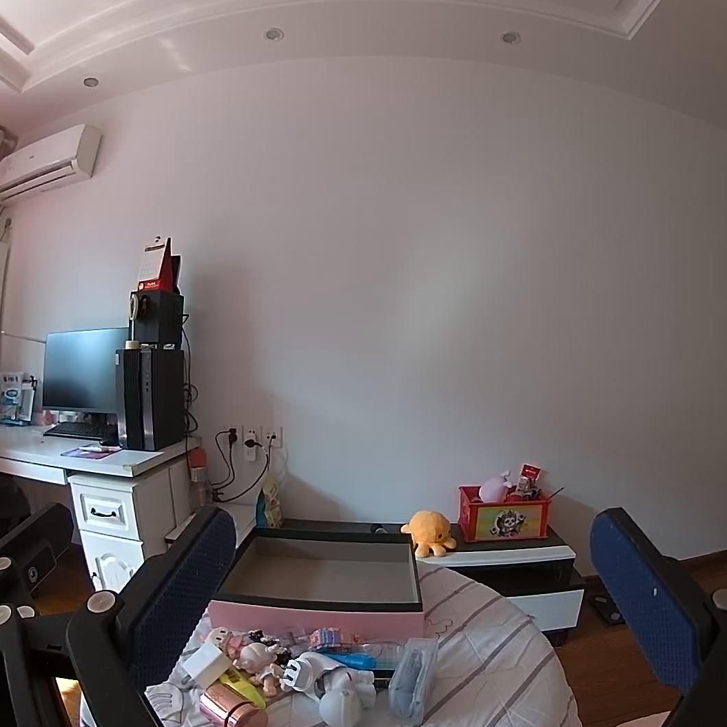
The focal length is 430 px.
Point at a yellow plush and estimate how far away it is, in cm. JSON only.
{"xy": [428, 533], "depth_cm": 141.7}
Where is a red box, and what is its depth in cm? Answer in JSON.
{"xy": [504, 513], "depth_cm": 151.6}
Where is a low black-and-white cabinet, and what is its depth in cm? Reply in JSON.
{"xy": [515, 557], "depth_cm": 137.6}
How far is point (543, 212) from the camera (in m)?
1.70
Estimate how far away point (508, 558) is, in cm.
137.5
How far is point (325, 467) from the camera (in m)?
1.68
